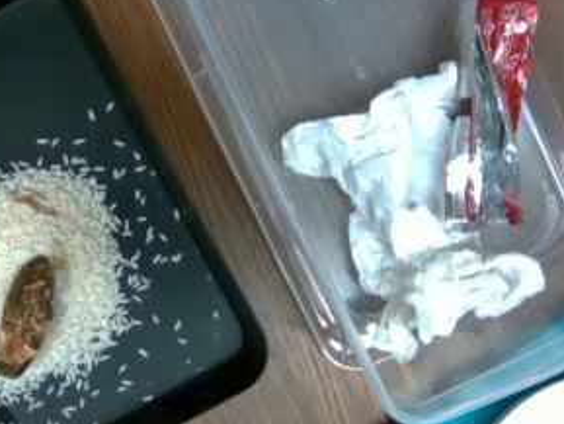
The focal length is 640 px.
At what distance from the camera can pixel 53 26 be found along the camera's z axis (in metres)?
0.361

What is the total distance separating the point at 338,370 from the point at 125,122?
200 millimetres

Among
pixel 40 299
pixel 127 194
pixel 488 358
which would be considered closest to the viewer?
pixel 40 299

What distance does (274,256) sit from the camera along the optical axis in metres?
0.388

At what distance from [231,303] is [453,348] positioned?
0.464ft

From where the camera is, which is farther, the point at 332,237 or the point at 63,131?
the point at 332,237

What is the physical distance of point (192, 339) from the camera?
380 mm

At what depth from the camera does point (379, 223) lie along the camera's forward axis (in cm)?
36.2

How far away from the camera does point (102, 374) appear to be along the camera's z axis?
14.57 inches

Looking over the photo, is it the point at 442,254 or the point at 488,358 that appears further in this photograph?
the point at 488,358

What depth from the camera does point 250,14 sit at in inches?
15.08

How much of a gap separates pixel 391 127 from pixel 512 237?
0.394ft

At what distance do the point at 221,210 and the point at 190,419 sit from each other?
126mm

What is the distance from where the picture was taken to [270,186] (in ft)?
1.227

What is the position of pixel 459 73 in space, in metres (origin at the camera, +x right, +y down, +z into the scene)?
(0.094, -0.074, 0.361)

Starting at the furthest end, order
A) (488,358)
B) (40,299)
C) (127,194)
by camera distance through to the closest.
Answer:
(488,358) > (127,194) > (40,299)

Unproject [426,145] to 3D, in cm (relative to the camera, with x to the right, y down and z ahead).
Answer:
(7.5, -3.5, 35.4)

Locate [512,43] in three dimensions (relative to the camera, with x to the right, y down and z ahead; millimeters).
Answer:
(120, -88, 360)

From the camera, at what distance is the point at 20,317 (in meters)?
0.342

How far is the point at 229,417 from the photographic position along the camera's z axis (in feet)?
1.268

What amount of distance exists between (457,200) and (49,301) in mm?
233

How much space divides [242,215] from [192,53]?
0.329 ft

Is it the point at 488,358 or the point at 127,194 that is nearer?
the point at 127,194
